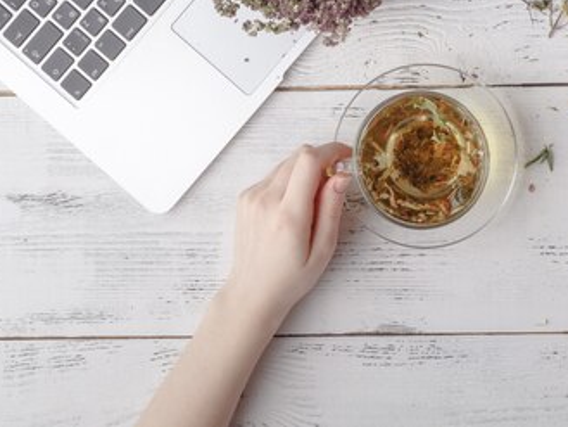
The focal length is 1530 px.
How much distance separates the camera from the glass cup of tea? The glass cup of tea sits about 110.4 cm away.
Distance of the spot at pixel (7,192) from the lens? Somewhere near 112.3 cm.
does the camera sit more than 200 cm from the spot at pixel (437,318) No.
What depth would a depth sensor at the camera report for the spot at pixel (473,128)? 109.4 cm, roughly.
I'd like the distance from the camera to the spot at pixel (475,118). Roughly 109.4 cm from the viewpoint.
I want to know how far the glass cup of tea located at (429,154) is from the spot at pixel (437,318). Straight line: 12.2 cm.
